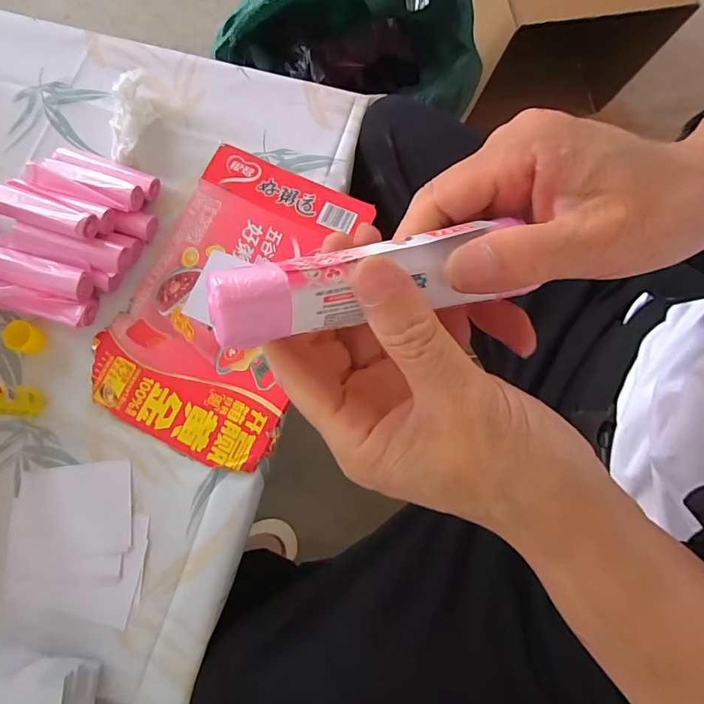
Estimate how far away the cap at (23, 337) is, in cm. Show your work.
Edge pixels: (0, 337), (46, 337)
Actual size ≈ 4.8 cm
Size in the image = 46 - 0 = 46 px
Focal length ≈ 450 px
Depth = focal length × actual size / size in the image = 450 × 4.8 / 46 = 47.0 cm
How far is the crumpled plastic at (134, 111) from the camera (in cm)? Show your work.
Edge pixels: (137, 68), (130, 165)
Actual size ≈ 11.3 cm
Size in the image = √((137 - 130)² + (165 - 68)²) = 97 px
Depth = focal length × actual size / size in the image = 450 × 11.3 / 97 = 52.4 cm
